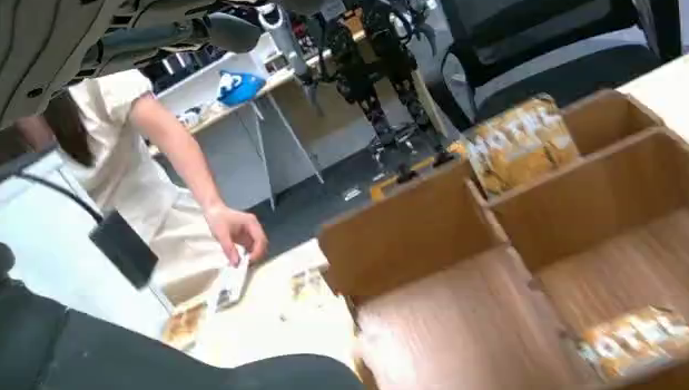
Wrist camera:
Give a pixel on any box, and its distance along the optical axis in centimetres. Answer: (424, 243), 28.5 centimeters
